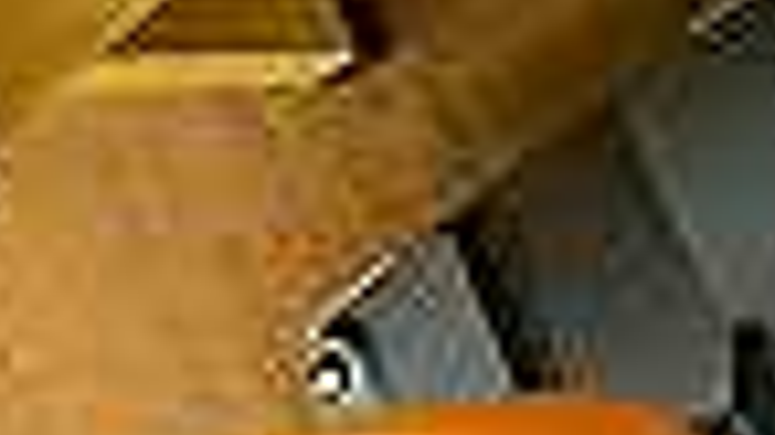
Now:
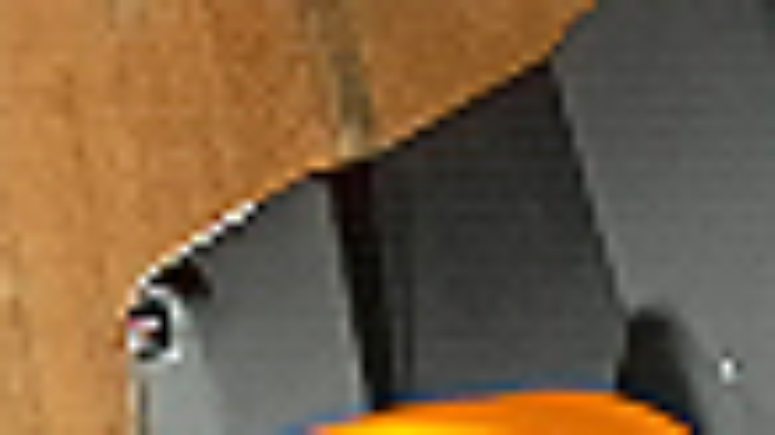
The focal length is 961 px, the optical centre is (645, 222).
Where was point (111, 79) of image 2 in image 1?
[272, 242]
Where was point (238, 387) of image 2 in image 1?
out of view
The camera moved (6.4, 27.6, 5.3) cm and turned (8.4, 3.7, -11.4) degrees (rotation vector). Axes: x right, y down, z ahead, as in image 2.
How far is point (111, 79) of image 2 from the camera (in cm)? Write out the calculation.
Match in image 1: (272, 242)
Lens distortion: small
Corrected for the turn = (272, 242) rotated by (-8.4, -3.7, 11.4) degrees = (185, 302)
Disparity in y = 302 - 79 = 223 px
Pixels from centre = 302 - 222 = 80 px
Depth = (focal length × move down - pixels from centre × move ahead) / disparity = (961 × 27.6 - 80 × 5.3) / 223 = (26523.6 - 424) / 223 = 26099.6 / 223 = 117.0 cm
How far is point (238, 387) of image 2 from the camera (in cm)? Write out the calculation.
Match in image 1: out of view, so can't triangulate
Depth ≈ 65.9 cm
